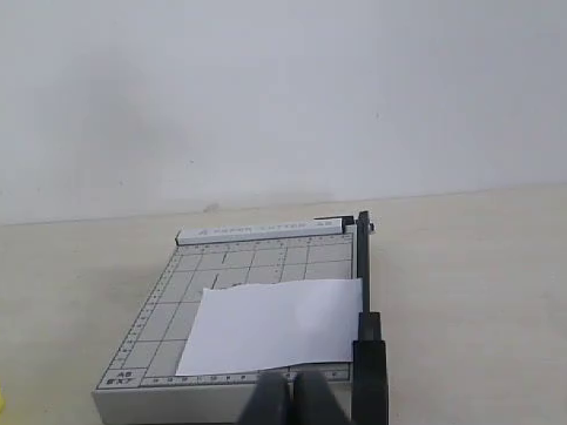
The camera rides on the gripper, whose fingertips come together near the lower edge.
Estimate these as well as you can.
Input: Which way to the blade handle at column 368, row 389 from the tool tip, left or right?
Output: right
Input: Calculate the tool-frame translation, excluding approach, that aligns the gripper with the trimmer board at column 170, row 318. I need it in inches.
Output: left 3.6, down 5.1
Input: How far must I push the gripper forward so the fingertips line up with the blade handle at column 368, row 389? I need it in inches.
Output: 6.7
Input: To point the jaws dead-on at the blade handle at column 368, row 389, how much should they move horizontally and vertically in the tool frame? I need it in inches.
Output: right 1.7, down 4.1
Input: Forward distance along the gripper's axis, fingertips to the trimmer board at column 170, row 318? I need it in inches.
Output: 12.3
